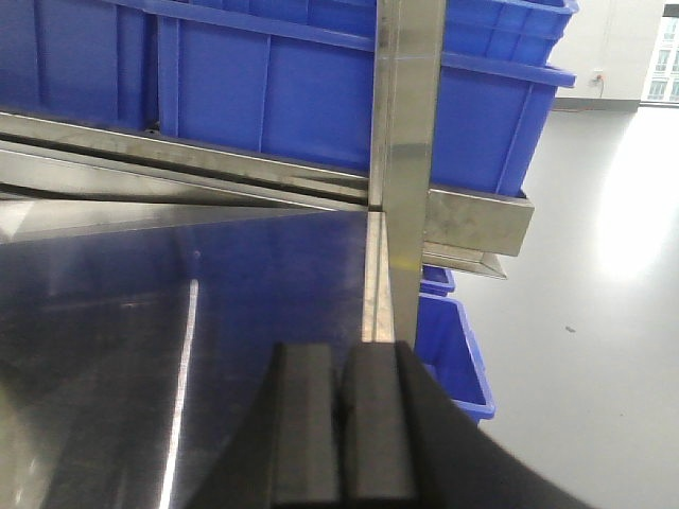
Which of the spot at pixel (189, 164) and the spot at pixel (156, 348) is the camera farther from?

spot at pixel (189, 164)

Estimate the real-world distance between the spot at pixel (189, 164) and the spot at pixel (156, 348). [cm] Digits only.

33.4

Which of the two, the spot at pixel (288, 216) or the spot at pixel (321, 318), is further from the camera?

spot at pixel (288, 216)

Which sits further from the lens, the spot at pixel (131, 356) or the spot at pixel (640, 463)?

spot at pixel (640, 463)

